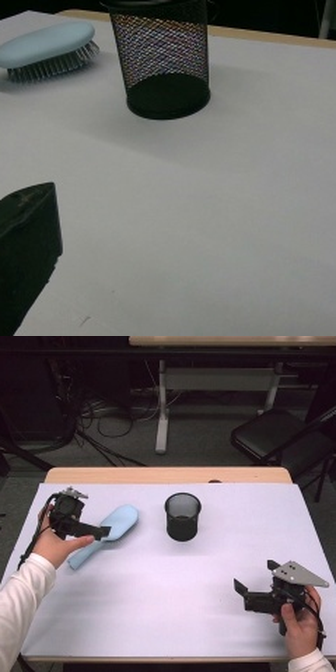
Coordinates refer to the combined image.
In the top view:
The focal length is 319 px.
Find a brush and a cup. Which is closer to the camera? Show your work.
Brush: at (13, 53), depth ≈ 34.3 cm
Cup: at (164, 60), depth ≈ 25.4 cm
Depths: 25.4 < 34.3
Closer: cup
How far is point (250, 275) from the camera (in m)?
0.170
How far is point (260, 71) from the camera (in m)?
0.348
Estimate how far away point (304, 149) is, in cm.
24.4
